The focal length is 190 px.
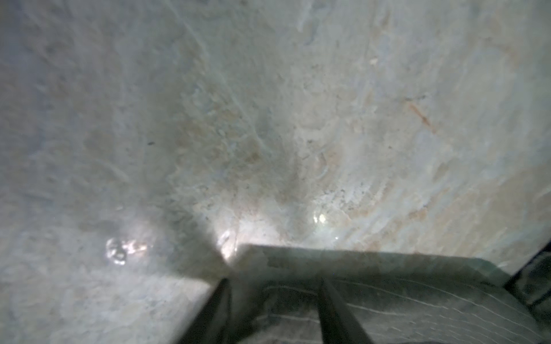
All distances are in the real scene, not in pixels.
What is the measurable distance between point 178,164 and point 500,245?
0.285 m

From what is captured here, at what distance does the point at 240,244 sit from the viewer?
0.090m

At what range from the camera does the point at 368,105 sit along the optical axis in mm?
84

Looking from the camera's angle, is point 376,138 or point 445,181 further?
point 445,181

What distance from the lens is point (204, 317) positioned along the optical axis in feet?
0.224

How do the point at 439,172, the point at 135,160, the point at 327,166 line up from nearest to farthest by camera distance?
1. the point at 135,160
2. the point at 327,166
3. the point at 439,172

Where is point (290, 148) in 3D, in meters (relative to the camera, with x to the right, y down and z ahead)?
(0.008, -0.011, 0.080)

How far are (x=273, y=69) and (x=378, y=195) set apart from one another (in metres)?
0.084

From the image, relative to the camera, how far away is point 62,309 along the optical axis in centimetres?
7.5

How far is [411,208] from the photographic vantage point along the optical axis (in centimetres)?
12.1

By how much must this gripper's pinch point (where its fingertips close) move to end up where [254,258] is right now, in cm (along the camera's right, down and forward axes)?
(-0.8, -1.3, 0.2)

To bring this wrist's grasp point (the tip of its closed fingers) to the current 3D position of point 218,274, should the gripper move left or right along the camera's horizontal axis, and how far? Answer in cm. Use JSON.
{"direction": "left", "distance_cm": 2.4}

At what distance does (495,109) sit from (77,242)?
21.0 centimetres

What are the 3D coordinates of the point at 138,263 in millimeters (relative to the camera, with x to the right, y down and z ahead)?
(-54, 33, 78)

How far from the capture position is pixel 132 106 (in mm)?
59

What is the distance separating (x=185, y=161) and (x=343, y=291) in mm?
117

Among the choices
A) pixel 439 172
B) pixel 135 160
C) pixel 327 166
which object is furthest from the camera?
pixel 439 172

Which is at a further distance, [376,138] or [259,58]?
[376,138]

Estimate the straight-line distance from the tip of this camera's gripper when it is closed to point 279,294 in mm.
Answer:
15

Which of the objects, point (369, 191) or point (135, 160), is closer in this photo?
point (135, 160)

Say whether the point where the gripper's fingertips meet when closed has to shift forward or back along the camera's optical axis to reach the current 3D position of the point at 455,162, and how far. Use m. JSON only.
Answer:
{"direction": "forward", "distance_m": 0.023}

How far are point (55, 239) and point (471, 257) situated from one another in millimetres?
281

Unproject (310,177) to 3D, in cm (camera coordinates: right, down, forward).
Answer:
(1.8, 0.0, 8.8)

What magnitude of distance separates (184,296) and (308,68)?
0.353 feet

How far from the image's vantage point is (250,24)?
0.060m

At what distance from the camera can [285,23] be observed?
63 mm

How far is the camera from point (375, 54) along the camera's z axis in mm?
77
